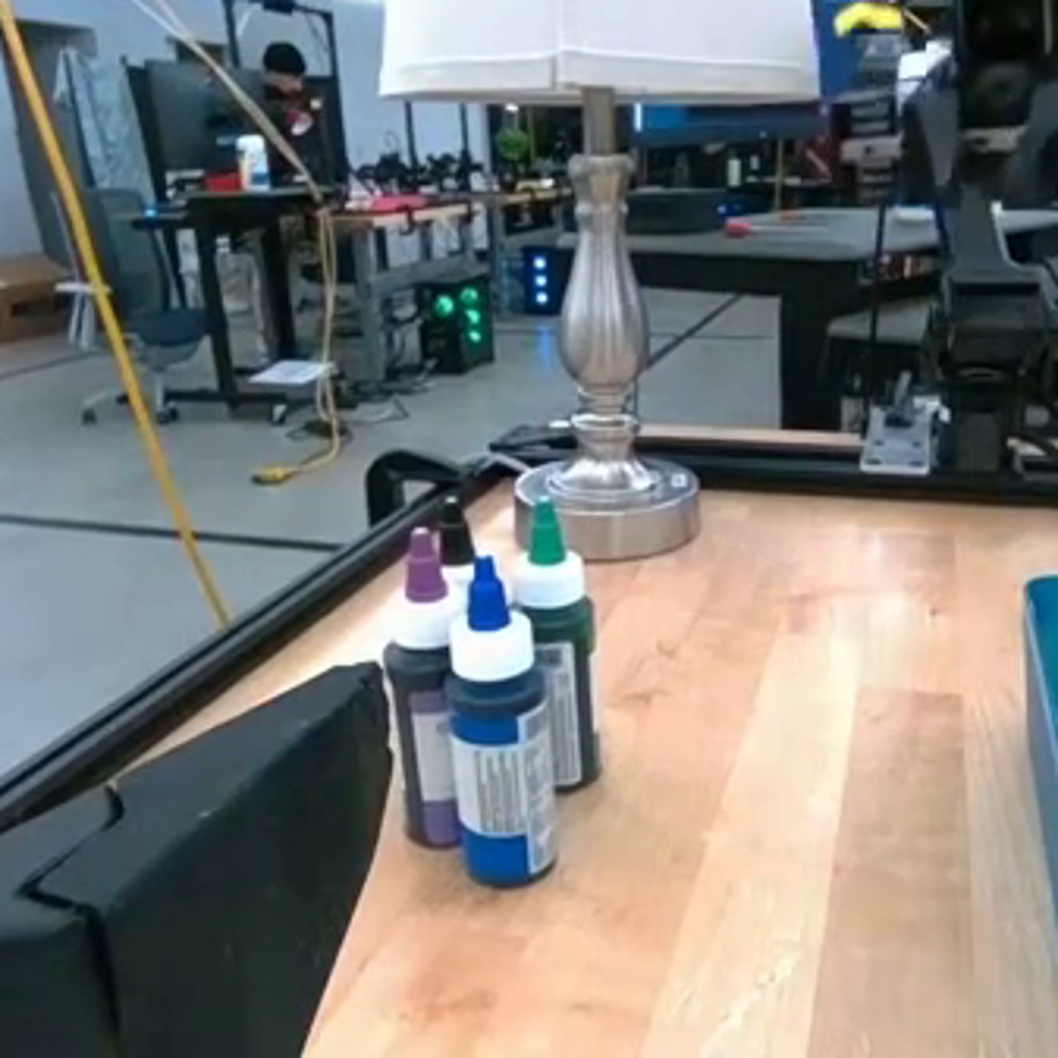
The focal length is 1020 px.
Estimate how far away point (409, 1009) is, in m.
0.305
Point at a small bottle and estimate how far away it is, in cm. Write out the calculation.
Position in the image: (557, 604)
Endpoints: (535, 509), (591, 779)
Size in pixels = √((591 - 535)² + (779 - 509)²) = 276 px
Physical size ≈ 11.3 cm
Distance from the camera = focal length × physical size / size in pixels = 1020 × 11.3 / 276 = 41.8 cm
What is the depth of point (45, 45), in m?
4.808
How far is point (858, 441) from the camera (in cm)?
80.6
